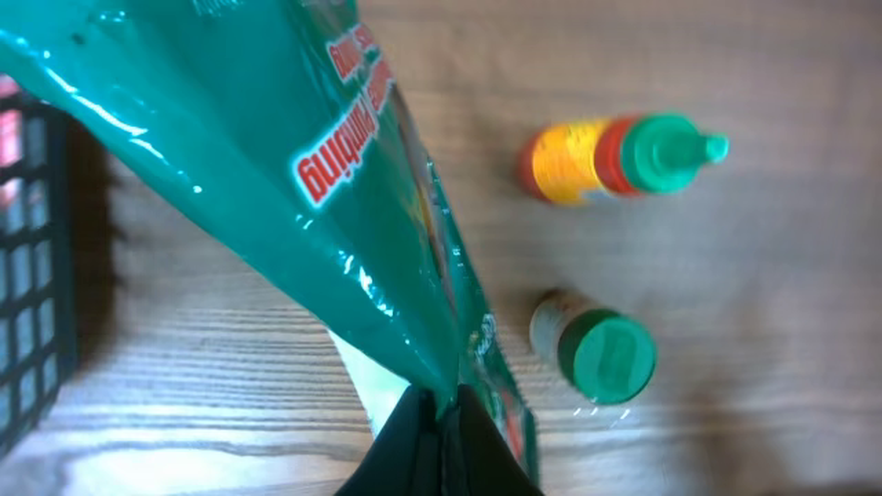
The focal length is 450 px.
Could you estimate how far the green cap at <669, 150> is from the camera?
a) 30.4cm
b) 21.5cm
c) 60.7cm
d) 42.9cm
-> b
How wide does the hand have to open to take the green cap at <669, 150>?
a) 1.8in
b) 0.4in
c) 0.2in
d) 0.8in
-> a
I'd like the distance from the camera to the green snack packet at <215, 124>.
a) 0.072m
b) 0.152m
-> a
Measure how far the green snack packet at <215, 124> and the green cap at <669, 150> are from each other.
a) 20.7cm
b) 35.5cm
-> a
